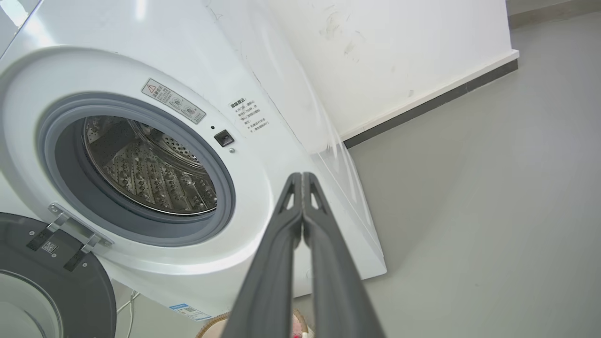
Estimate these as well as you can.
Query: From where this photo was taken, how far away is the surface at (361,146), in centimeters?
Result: 101.3 cm.
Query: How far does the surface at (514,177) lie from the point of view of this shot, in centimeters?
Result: 55.7 cm.
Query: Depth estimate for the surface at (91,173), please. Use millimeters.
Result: 483 mm.
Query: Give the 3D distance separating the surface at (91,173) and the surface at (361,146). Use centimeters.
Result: 89.6 cm.
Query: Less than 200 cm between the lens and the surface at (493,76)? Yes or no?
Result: Yes.
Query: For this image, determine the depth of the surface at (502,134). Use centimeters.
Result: 66.3 cm.
